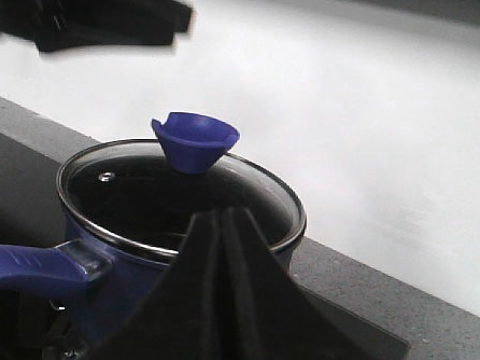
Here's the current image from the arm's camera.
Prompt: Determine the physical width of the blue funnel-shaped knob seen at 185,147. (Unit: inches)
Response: 2.0

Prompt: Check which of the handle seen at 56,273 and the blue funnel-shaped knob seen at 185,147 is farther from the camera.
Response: blue funnel-shaped knob

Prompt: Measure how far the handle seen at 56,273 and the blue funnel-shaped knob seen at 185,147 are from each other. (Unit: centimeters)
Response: 10.6

